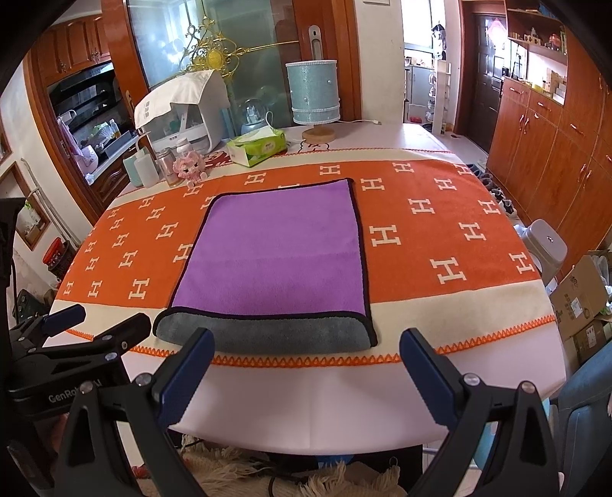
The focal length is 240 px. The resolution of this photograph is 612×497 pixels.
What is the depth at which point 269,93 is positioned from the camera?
0.695 meters

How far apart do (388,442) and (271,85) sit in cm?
99.1

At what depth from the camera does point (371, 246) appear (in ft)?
1.146

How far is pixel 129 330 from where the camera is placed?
117mm

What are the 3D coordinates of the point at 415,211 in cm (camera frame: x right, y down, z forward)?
(20.0, -9.5, 39.0)

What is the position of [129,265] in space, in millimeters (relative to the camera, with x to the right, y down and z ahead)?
(-380, 5, 398)

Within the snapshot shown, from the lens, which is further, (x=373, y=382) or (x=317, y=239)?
(x=317, y=239)

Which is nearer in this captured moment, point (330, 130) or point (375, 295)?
point (375, 295)

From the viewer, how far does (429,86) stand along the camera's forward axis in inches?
89.26

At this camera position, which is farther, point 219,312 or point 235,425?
point 219,312

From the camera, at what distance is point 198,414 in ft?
0.722

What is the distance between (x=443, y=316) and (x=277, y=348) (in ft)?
0.702

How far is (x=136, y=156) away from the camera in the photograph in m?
0.545

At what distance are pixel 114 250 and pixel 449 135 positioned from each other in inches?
136.79

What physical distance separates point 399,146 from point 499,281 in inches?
18.28

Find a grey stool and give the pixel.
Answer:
[543,245]

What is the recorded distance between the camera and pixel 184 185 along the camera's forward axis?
571 mm

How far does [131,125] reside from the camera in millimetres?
1421
